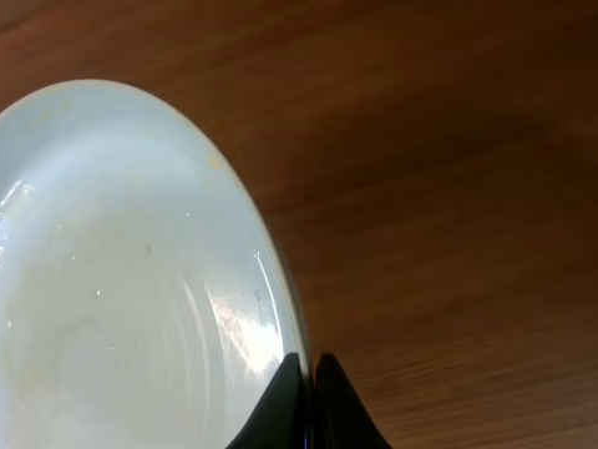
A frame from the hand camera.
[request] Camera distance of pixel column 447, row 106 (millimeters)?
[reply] 264 millimeters.
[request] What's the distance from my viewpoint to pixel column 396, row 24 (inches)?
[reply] 10.9 inches.
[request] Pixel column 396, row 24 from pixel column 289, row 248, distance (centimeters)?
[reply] 17.3 centimeters.
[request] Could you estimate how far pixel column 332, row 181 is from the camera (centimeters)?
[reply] 27.7 centimeters.
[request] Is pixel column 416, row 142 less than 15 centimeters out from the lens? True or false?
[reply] False.
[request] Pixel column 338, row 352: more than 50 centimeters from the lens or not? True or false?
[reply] False.
